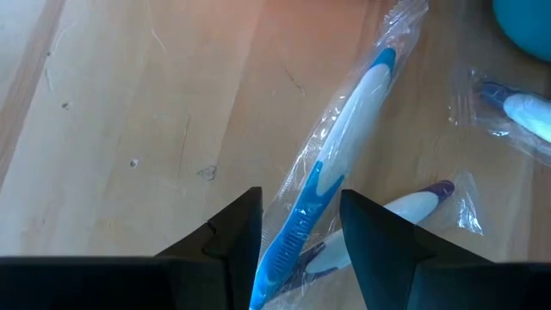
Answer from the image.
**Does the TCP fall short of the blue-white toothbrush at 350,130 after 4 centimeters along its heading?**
no

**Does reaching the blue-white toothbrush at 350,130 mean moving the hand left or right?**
right

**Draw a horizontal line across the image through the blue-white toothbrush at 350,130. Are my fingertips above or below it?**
below

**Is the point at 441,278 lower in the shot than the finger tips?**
yes

